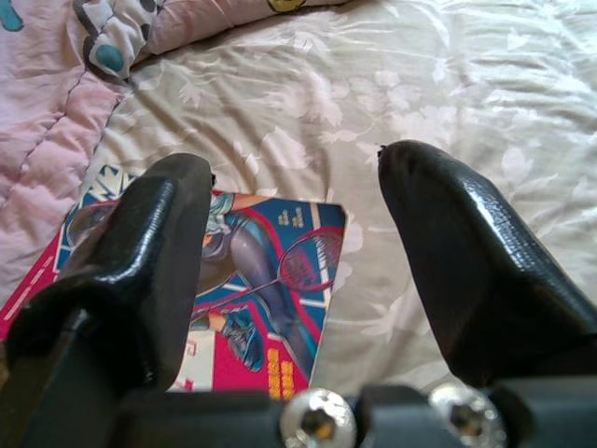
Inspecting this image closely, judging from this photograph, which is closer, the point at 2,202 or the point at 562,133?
the point at 2,202

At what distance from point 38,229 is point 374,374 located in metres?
0.265

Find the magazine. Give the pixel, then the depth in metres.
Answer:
(253, 281), 0.257 metres

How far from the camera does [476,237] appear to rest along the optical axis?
6.1 cm

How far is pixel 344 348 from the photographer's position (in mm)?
238

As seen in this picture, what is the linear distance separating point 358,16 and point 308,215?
359 millimetres

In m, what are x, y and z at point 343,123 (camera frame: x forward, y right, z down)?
(0.369, 0.048, -0.097)

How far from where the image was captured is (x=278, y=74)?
423 mm

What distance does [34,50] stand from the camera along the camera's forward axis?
1.229ft

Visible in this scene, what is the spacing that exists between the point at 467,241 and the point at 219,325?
0.204 metres

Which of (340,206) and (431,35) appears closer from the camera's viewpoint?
(340,206)

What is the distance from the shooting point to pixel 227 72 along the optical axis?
1.409ft

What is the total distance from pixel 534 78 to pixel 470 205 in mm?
445

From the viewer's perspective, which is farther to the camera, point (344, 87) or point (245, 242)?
point (344, 87)

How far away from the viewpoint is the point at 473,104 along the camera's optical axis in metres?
0.384

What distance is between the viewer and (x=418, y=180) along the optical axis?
79 millimetres

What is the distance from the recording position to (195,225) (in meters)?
0.082

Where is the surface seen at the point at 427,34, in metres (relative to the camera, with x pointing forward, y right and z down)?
(0.472, 0.170, -0.240)
